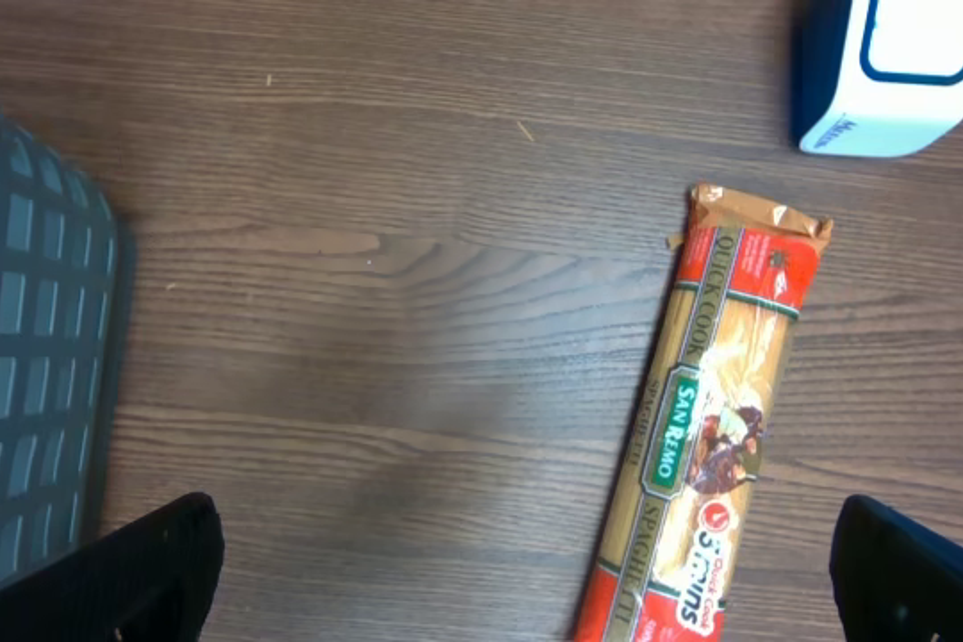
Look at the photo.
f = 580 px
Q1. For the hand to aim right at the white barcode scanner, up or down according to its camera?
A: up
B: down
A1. A

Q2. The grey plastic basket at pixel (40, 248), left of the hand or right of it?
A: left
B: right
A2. A

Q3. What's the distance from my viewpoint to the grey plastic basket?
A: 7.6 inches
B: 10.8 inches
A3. B

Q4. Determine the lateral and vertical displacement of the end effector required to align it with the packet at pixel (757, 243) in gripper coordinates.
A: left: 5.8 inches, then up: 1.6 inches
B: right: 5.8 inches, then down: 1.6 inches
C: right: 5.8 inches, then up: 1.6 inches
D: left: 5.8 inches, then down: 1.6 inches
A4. B

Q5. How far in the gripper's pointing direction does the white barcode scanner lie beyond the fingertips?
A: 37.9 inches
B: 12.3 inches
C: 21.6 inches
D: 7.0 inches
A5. B

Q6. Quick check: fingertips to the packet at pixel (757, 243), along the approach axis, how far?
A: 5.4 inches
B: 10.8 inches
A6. B

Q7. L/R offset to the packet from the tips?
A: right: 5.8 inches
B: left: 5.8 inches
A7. A

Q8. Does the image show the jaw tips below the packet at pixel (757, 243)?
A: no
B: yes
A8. B

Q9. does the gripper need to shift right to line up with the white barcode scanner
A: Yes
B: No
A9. A

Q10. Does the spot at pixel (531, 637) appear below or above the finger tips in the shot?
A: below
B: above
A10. A

